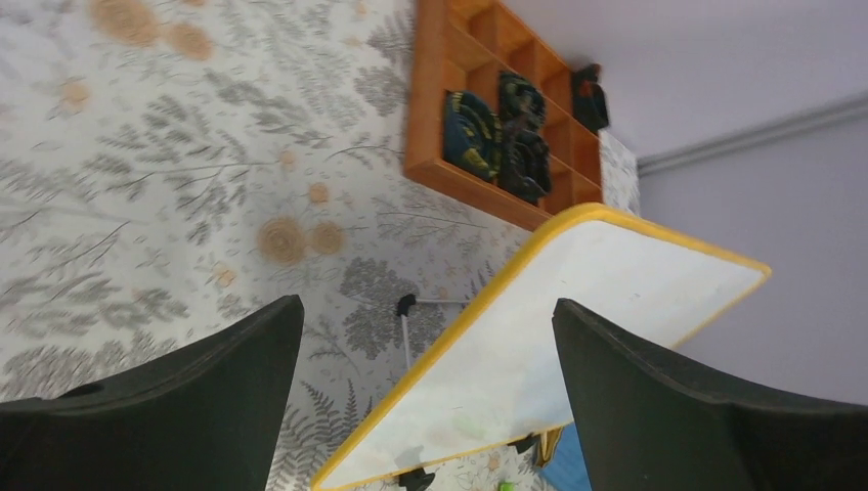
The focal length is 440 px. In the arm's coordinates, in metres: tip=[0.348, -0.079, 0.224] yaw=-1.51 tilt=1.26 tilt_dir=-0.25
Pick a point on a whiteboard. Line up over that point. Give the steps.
Whiteboard: pixel (477, 396)
Going straight down, the gripper lands at: (215, 337)
Offset right in the image ≈ 0.134 m
Offset up in the image ≈ -0.038 m
Image right, in the arm's axes = (cos(yaw), sin(yaw)) = (cos(-1.51), sin(-1.51)) = (0.061, -0.998)
Image up, in the arm's axes = (-sin(yaw), cos(yaw)) = (0.998, 0.061)
Move = offset right × image right + offset up × image up = 0.134 × (0.061, -0.998) + (-0.038) × (0.998, 0.061) = (-0.030, -0.136) m
Goal = tip + move = (0.348, -0.079) + (-0.030, -0.136) = (0.318, -0.215) m
Distance to move = √((-0.030)² + (-0.136)²) = 0.139 m
Lined up already (within 0.02 m)? 0.139 ≥ 0.02, so no
